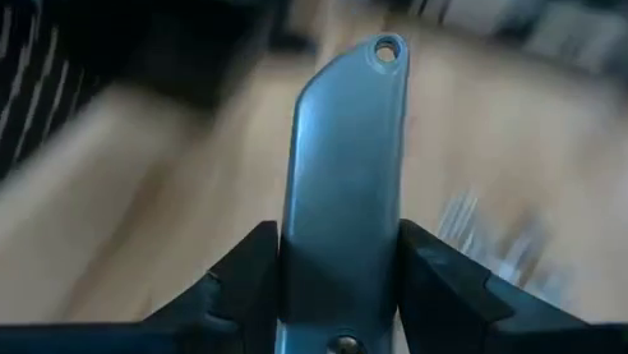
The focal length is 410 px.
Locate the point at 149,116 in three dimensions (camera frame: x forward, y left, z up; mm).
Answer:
(342, 138, 51)

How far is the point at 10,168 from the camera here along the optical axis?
249 mm

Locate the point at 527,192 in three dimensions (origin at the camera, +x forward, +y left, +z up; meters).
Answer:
(0.378, -0.192, -0.014)

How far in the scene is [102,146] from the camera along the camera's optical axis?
31.0cm

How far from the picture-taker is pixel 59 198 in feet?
0.890

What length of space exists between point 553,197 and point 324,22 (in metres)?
0.322

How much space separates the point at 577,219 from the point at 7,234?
17.21 inches

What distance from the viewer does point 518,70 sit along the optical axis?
534 millimetres

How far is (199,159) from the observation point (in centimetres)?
32.2

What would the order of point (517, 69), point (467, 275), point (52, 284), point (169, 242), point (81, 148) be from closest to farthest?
point (467, 275) → point (52, 284) → point (169, 242) → point (81, 148) → point (517, 69)

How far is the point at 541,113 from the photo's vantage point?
47.8 centimetres

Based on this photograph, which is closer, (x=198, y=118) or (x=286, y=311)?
(x=286, y=311)

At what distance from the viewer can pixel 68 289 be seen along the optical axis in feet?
0.768

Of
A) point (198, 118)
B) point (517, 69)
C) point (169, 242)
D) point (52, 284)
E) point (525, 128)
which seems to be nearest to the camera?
point (52, 284)

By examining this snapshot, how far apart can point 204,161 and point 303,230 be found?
0.809 feet

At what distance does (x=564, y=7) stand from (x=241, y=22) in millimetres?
396

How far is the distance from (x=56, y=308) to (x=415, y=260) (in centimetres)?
22.3

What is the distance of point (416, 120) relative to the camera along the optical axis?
0.416 m

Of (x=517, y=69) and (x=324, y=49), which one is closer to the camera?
(x=324, y=49)

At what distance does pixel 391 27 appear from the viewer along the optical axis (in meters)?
0.543

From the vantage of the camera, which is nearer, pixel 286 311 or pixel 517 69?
pixel 286 311

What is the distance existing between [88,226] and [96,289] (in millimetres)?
46

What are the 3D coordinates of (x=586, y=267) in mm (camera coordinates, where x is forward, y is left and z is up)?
(331, -213, -71)
